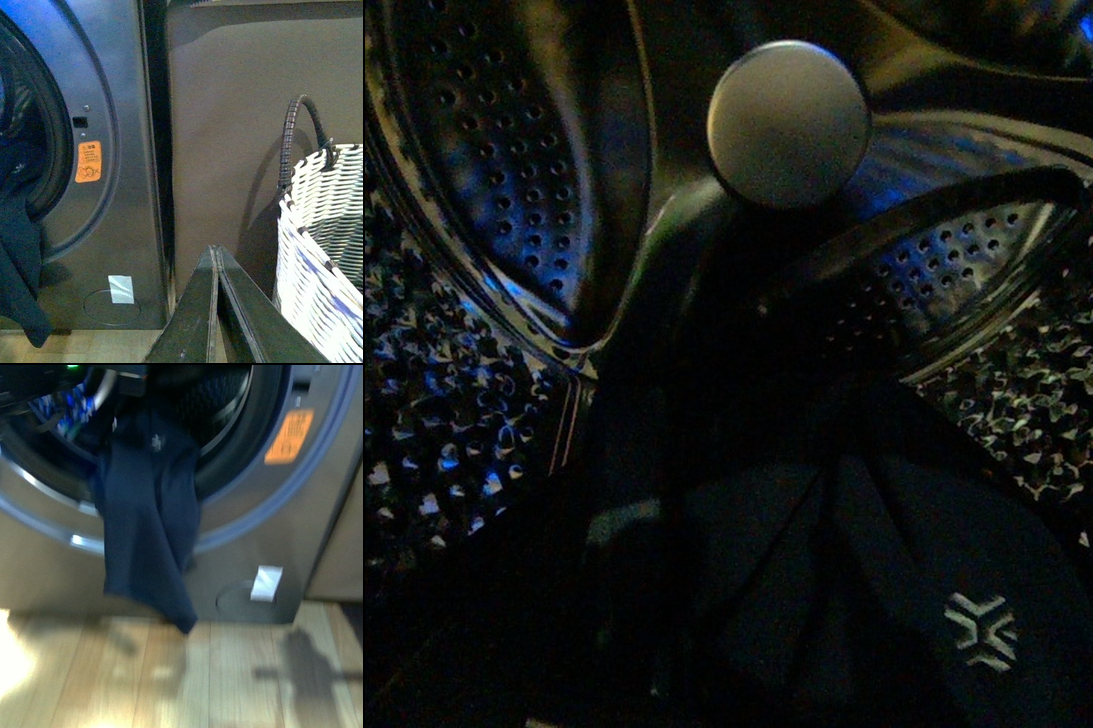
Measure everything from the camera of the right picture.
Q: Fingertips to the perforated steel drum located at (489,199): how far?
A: Approximately 14 inches.
